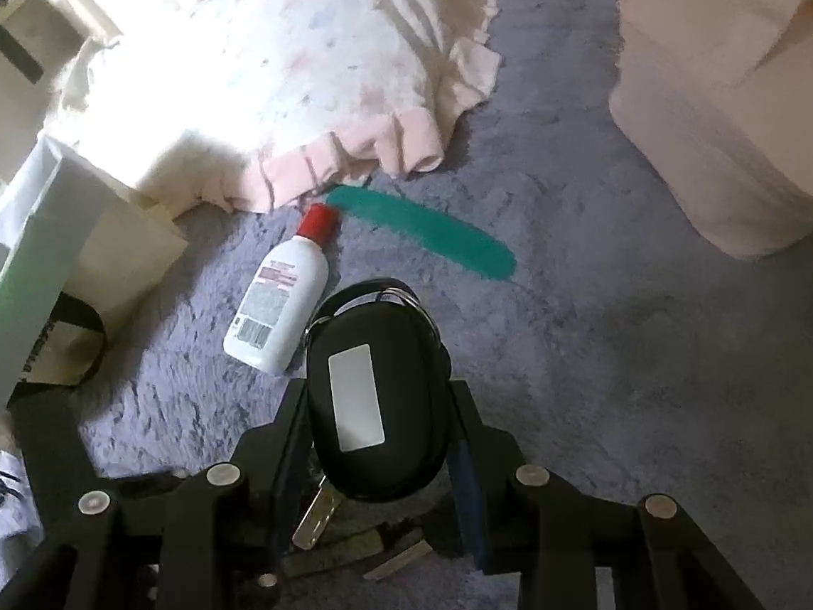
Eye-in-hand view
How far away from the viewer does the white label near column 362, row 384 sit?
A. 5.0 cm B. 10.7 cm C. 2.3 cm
B
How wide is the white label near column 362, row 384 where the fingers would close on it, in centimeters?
1.2 cm
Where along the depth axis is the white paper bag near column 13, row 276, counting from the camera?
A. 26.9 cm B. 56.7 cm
A
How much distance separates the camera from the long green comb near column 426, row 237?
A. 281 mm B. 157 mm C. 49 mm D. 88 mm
A
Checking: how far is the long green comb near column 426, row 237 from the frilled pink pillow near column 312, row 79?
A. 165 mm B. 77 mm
A
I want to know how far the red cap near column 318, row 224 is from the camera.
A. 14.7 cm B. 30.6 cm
B
